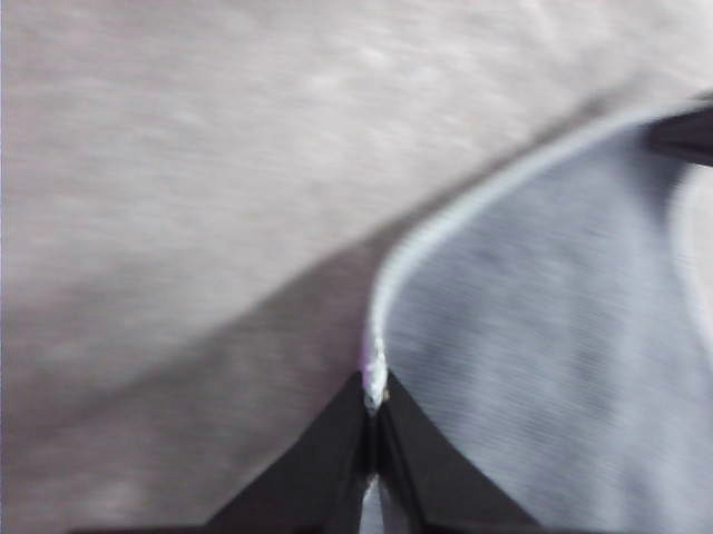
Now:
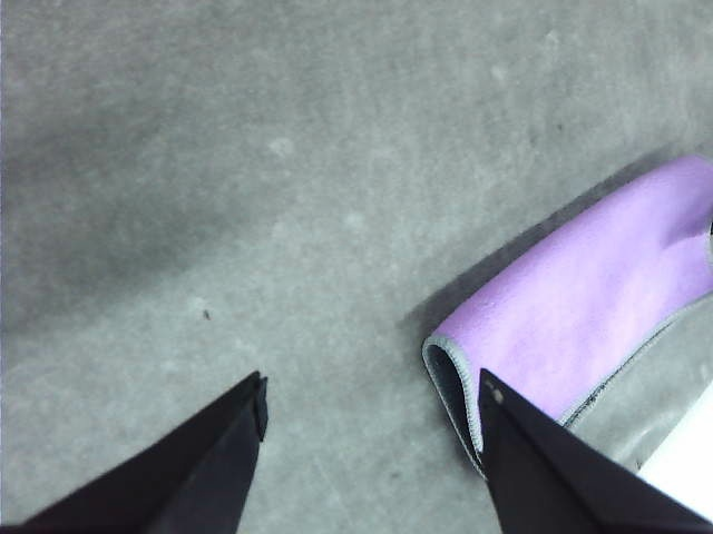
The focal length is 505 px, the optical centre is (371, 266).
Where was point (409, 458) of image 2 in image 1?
out of view
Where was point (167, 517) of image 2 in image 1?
on the gripper
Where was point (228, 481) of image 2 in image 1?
on the gripper
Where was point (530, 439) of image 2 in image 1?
on the gripper
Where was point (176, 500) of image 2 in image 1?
on the gripper
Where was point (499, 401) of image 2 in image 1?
on the gripper
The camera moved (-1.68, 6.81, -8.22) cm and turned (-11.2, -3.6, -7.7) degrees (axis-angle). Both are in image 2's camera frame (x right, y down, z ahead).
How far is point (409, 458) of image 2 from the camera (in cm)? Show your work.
Match in image 1: out of view, so can't triangulate
Estimated depth ~ 25.0 cm
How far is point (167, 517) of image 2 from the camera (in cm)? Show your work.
Match in image 1: it moves with the camera, so can't triangulate
Estimated depth ~ 7.3 cm
